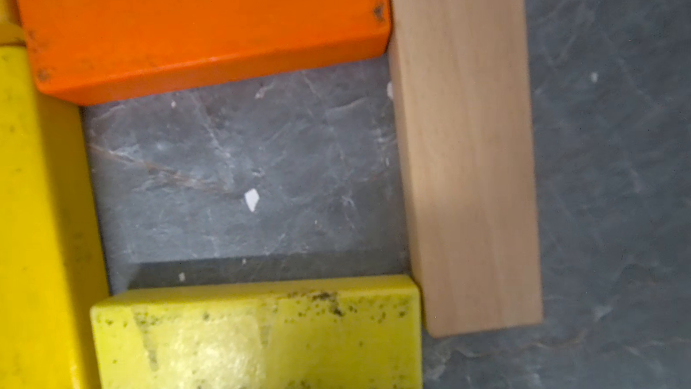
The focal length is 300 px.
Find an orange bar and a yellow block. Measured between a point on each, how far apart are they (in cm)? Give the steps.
Orange bar: pixel (129, 32), depth ≈ 7.4 cm
Yellow block: pixel (8, 138), depth ≈ 7.8 cm
Offset across the image ≈ 4.1 cm
Depth offset = 7.8 − 7.4 = 0.4 cm
Straight-line distance = √(offset across the image² + depth offset²) = √(4.1² + 0.4²) = 4.1 cm
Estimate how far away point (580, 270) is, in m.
0.089
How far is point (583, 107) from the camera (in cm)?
8.3
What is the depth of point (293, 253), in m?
0.092
